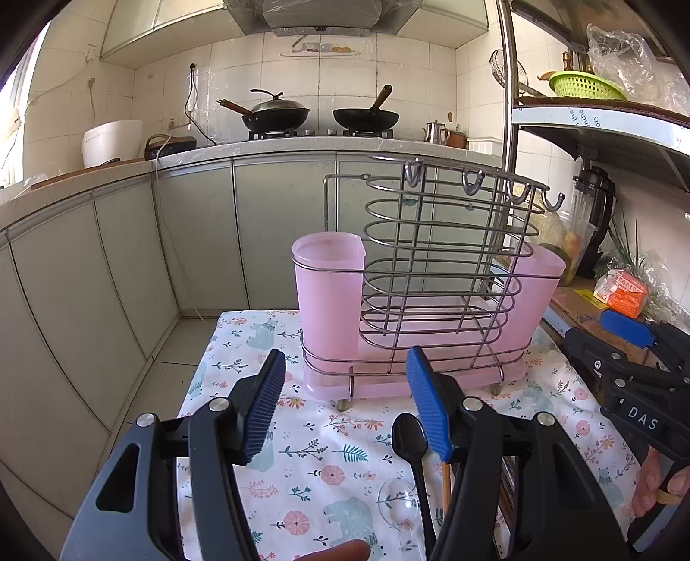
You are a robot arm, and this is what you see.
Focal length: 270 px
Depth of the black spoon at (412, 448) from the viewer in mm? Leave out the unit.

205

For this image, determine the depth of the floral tablecloth at (319, 470). Use mm. Leave out the unit.

194

Report the depth value at the point at (301, 282). Use mm. Leave out the unit.

211

So is the point at (315, 497) further from the camera than 300 mm, would you say? Reply YES or NO.

NO

